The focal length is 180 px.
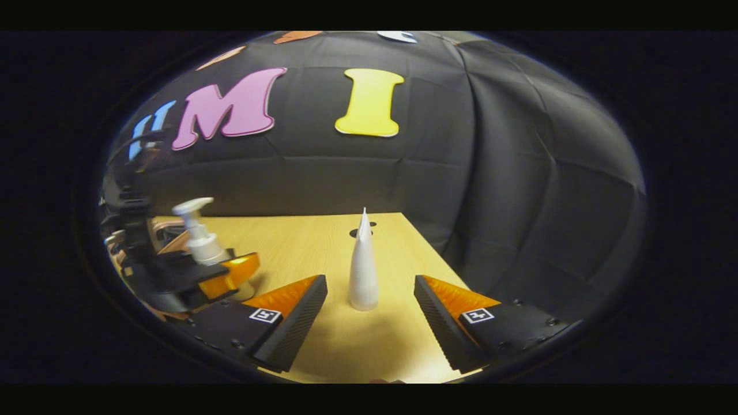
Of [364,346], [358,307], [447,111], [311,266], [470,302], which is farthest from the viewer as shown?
[447,111]

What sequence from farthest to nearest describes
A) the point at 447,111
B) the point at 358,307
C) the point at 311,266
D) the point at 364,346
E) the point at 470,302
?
the point at 447,111
the point at 311,266
the point at 358,307
the point at 364,346
the point at 470,302

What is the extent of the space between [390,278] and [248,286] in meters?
0.23

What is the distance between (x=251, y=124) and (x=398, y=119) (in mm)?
393

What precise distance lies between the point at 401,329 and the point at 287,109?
1.778ft

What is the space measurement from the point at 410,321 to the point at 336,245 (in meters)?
0.23

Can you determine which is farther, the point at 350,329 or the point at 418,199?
the point at 418,199

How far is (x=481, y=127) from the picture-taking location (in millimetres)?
403

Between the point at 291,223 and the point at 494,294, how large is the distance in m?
0.77

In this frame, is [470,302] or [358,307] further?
[358,307]

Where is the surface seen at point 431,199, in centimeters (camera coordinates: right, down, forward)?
(20.3, -8.0, 54.2)

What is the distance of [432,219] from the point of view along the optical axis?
0.59m

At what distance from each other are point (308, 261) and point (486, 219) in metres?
0.56

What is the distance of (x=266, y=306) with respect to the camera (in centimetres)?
7.9

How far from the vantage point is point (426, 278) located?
0.445 ft

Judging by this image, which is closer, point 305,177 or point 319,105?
point 319,105

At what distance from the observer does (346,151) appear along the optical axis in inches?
16.08

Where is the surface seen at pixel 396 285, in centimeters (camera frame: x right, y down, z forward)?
(4.3, 11.3, 25.2)

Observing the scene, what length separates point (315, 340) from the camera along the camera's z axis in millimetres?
144

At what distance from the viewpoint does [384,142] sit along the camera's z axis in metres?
0.41

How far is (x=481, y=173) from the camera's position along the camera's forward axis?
47.7 centimetres

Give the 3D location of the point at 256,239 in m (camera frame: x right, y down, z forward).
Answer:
(-0.267, 0.048, 0.344)

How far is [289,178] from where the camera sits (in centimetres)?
41.9
